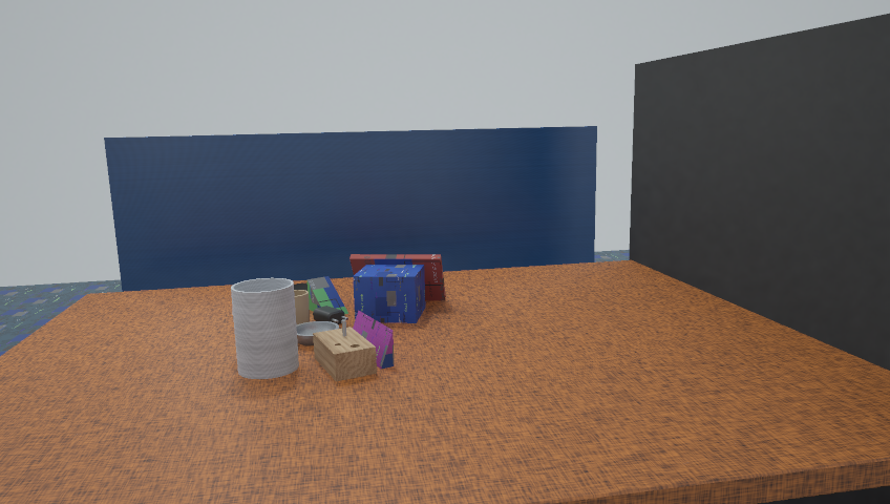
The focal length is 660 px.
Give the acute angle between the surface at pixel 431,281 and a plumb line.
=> About 30°.
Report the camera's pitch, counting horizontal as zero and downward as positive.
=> About 11°.
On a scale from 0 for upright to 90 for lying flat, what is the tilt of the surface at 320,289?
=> About 52°.
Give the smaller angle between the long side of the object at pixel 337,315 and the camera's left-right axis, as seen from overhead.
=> About 46°.
